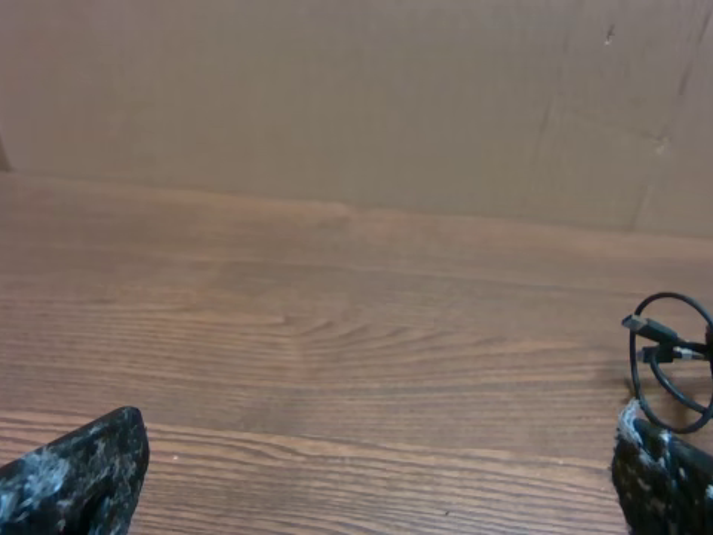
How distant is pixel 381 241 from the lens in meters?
0.538

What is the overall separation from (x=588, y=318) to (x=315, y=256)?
27.0 cm

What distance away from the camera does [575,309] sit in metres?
0.437

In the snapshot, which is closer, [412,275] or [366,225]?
[412,275]

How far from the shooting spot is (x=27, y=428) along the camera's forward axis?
30.0cm

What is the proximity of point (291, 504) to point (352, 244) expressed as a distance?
30.7cm

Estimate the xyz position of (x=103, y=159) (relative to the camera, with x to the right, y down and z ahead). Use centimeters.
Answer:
(-32.3, -13.8, 63.6)

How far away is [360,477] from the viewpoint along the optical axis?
0.279 m

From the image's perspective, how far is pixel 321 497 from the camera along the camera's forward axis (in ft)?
0.876

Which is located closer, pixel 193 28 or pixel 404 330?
pixel 404 330

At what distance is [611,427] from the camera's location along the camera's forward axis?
31.7 centimetres

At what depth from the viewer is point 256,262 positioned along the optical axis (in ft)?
1.591

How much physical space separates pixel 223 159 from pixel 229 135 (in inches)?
1.28

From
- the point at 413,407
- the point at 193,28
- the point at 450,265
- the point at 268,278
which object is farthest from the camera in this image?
the point at 193,28

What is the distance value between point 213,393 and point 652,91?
0.555m

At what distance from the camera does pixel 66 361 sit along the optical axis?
1.156 feet

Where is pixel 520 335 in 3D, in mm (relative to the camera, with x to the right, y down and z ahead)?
(140, 57, 401)

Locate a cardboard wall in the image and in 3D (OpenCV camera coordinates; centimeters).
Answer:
(355, 103), at (0.0, -19.3, 56.8)
